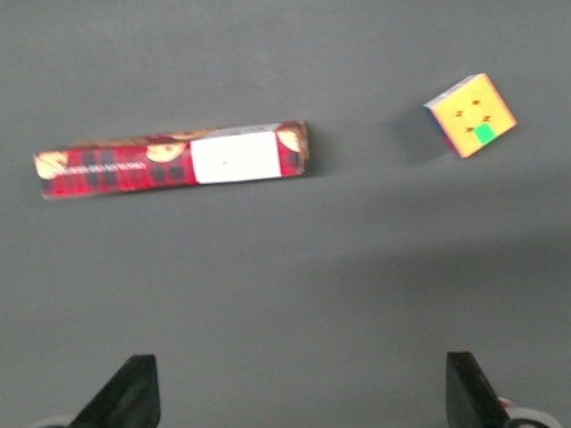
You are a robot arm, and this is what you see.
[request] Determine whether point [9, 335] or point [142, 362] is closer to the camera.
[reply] Point [142, 362]
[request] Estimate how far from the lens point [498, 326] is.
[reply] 525 millimeters
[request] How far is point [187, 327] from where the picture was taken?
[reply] 566 millimeters
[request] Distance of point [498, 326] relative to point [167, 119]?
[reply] 415 millimeters
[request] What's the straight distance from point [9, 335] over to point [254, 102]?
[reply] 383 millimeters
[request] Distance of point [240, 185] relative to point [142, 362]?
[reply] 382 millimeters
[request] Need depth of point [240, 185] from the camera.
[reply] 522 millimeters
